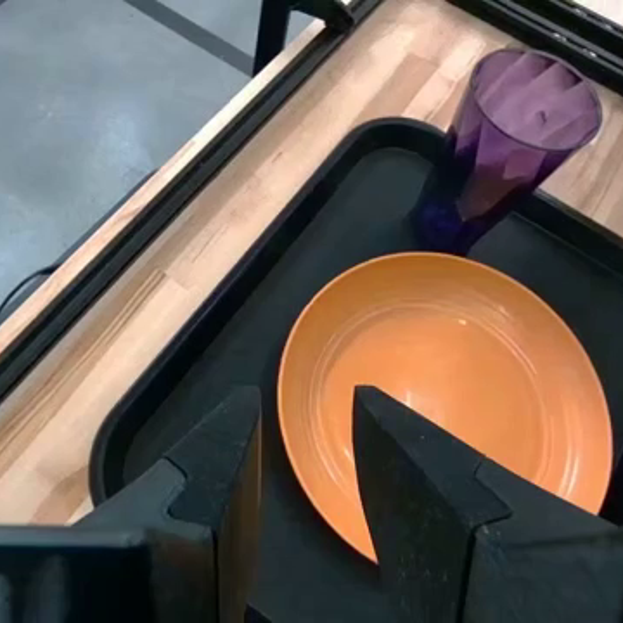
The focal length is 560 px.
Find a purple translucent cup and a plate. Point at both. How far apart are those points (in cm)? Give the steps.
Purple translucent cup: at (528, 118), depth ~ 40.0 cm
Plate: at (424, 327), depth ~ 46.7 cm
Gap across the image ~ 16.2 cm
Depth gap = 46.7 - 40.0 = 6.7 cm
Distance = sqrt(gap across the image**2 + depth gap**2) = sqrt(16.2**2 + 6.7**2) = 17.5 cm
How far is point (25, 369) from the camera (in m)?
0.422
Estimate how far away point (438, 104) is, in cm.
58.2
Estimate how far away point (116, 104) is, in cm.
162.0
